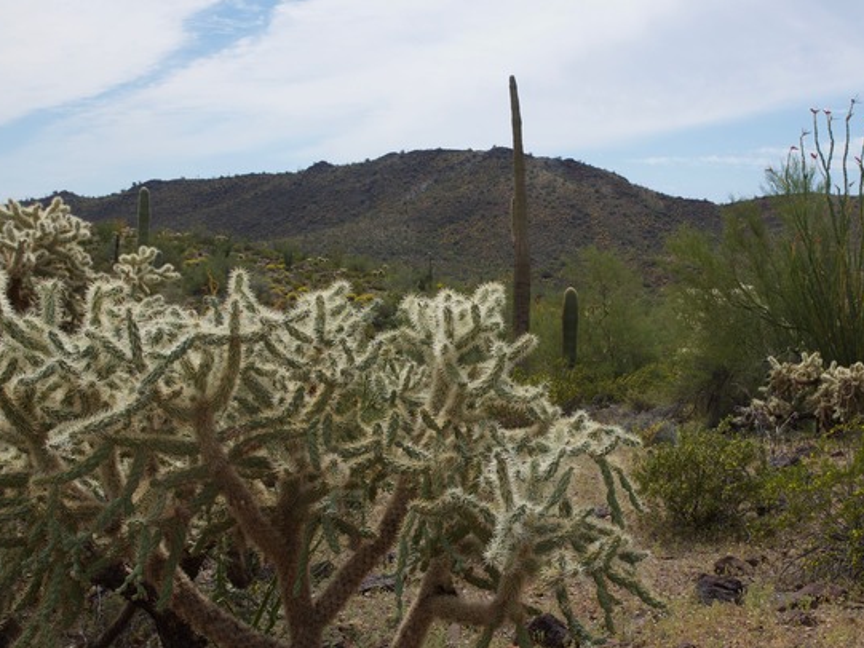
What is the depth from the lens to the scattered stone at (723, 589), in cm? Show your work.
Opposite edges: (696, 589), (745, 589)
Actual size across the line of sight ≈ 30.1 cm
Apparent size = 745 - 696 = 49 px
Focal length ≈ 1080 px
Distance = focal length · actual size / apparent size = 1080 · 30.1 / 49 = 663.4 cm
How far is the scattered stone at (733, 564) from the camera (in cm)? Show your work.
Opposite edges: (713, 564), (754, 568)
Actual size across the line of sight ≈ 27.6 cm
Apparent size = √((754 - 713)² + (568 - 564)²) = 41 px
Distance = focal length · actual size / apparent size = 1080 · 27.6 / 41 = 727.0 cm
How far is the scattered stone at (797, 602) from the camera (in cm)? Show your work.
Opposite edges: (776, 604), (820, 599)
Actual size across the line of sight ≈ 25.7 cm
Apparent size = √((820 - 776)² + (604 - 599)²) = 44 px
Distance = focal length · actual size / apparent size = 1080 · 25.7 / 44 = 630.8 cm
